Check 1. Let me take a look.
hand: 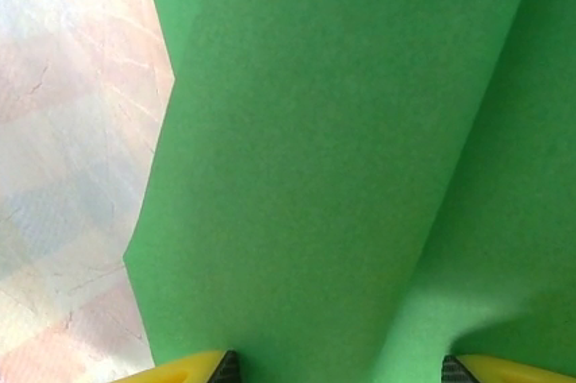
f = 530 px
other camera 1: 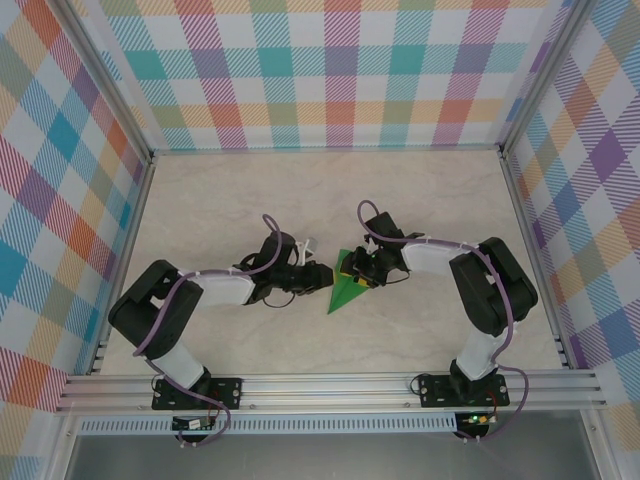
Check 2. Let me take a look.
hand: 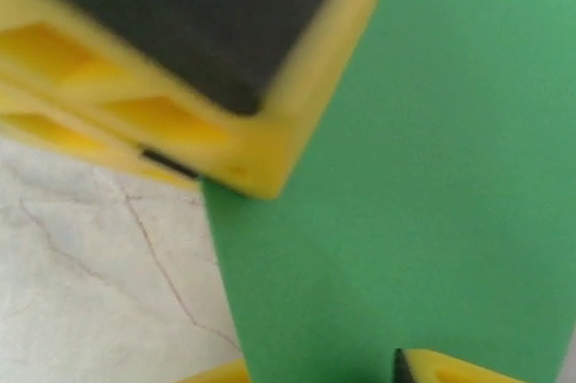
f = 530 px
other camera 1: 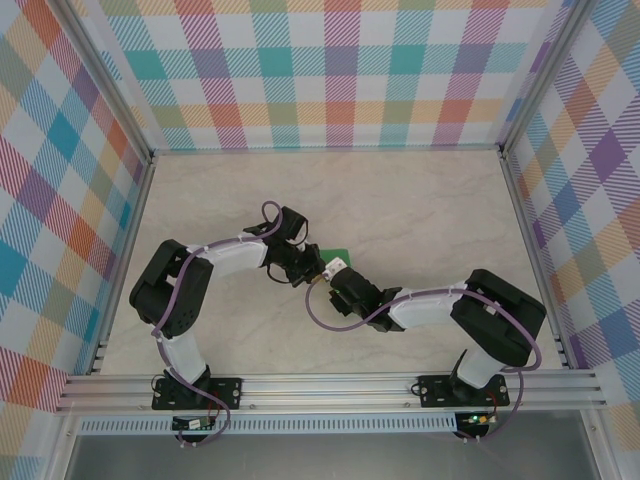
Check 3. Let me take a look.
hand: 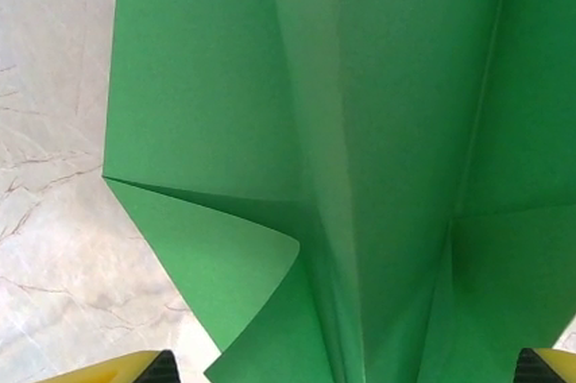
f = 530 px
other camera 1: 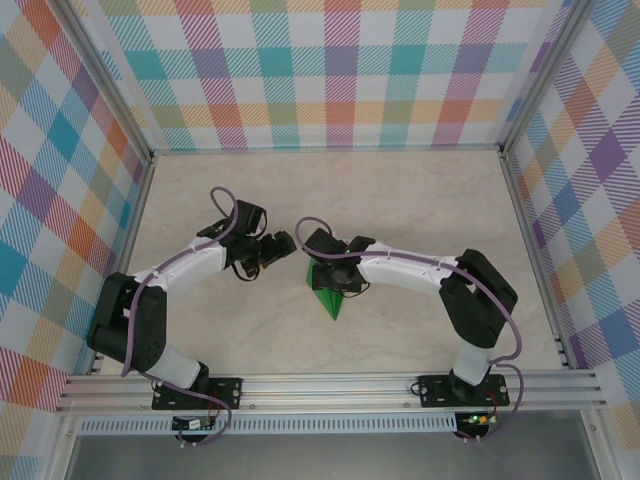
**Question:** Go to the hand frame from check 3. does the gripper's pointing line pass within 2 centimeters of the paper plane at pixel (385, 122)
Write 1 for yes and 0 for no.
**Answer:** 0

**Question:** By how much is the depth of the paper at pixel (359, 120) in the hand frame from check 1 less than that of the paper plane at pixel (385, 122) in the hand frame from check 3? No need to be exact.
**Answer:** 5 centimeters

